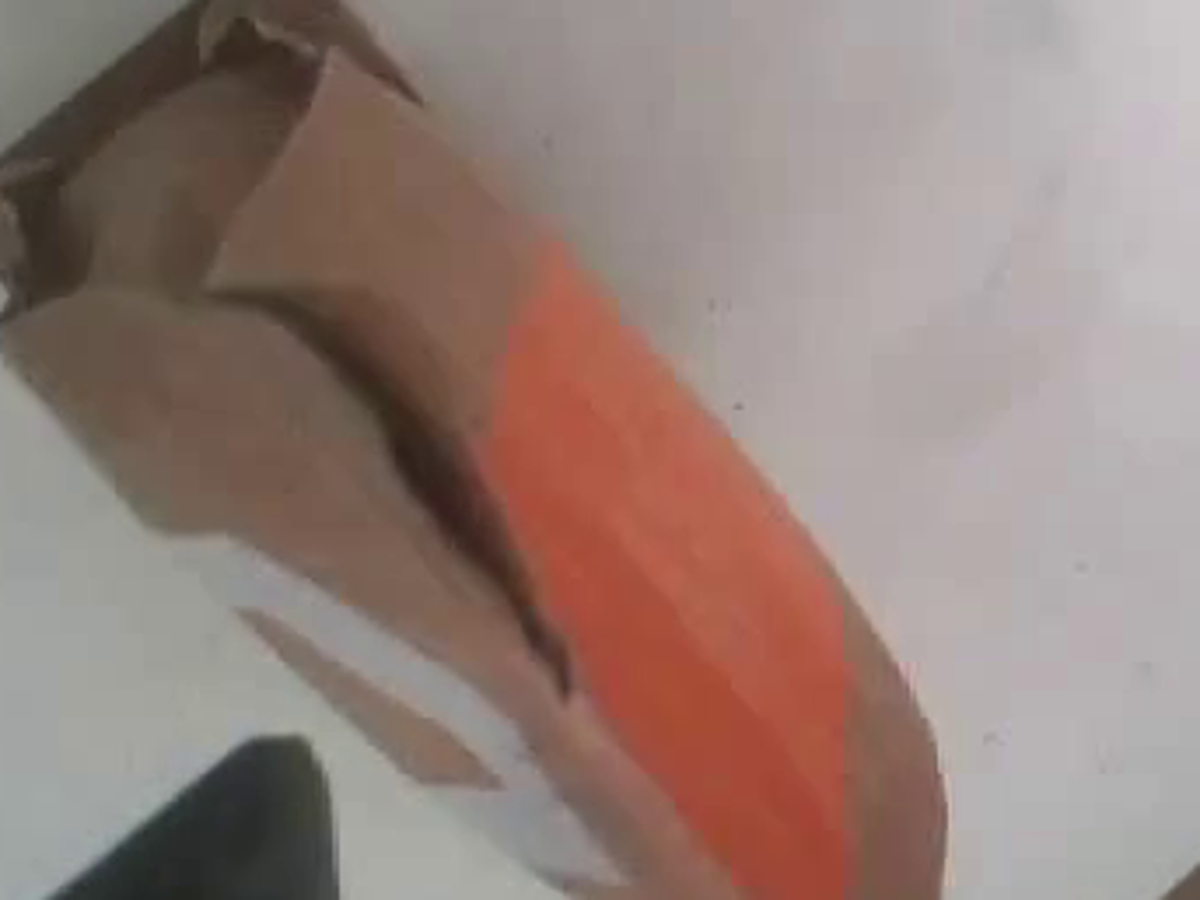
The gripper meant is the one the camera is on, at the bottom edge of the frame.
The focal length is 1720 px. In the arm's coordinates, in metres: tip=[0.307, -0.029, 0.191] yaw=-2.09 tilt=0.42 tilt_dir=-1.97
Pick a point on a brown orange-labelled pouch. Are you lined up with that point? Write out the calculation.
Brown orange-labelled pouch: pixel (579, 565)
Spot straight below the gripper: (650, 718)
Gap right in the image ≈ -0.002 m
Gap up in the image ≈ 0.010 m
Image right, in the arm's axes = (cos(yaw), sin(yaw)) = (cos(-2.09), sin(-2.09)) = (-0.496, -0.868)
Image up, in the arm's axes = (-sin(yaw), cos(yaw)) = (0.868, -0.496)
Move = gap right × image right + gap up × image up = -0.002 × (-0.496, -0.868) + 0.010 × (0.868, -0.496) = (0.010, -0.003) m
Target = tip + move = (0.307, -0.029) + (0.010, -0.003) = (0.317, -0.032) m
Length of the move = √(0.010² + (-0.003)²) = 0.010 m
Lined up (within 0.02 m)? 0.010 < 0.02, so yes
